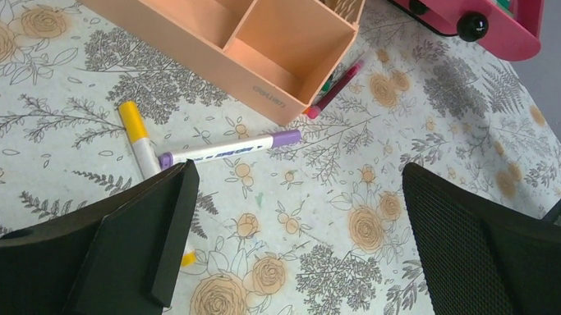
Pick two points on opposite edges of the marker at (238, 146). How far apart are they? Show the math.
Real size ≈ 12.1 cm
Edges: (160, 162), (301, 135)
Apparent size = √((301 - 160)² + (162 - 135)²) = 144 px
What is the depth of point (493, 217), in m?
0.085
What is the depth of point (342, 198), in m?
0.326
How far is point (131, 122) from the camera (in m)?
0.250
